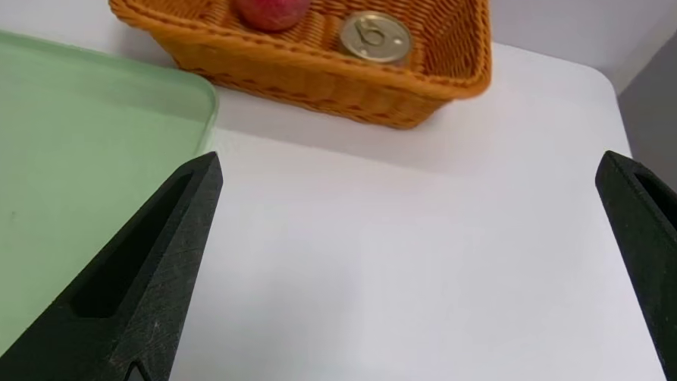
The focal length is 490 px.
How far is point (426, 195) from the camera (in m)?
0.421
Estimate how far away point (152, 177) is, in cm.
37.3
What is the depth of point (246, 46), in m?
0.347
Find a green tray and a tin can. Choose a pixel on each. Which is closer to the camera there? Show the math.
Green tray: pixel (36, 131), depth ≈ 37.4 cm
Tin can: pixel (376, 36), depth ≈ 44.3 cm
Depths: 37.4 < 44.3
Closer: green tray
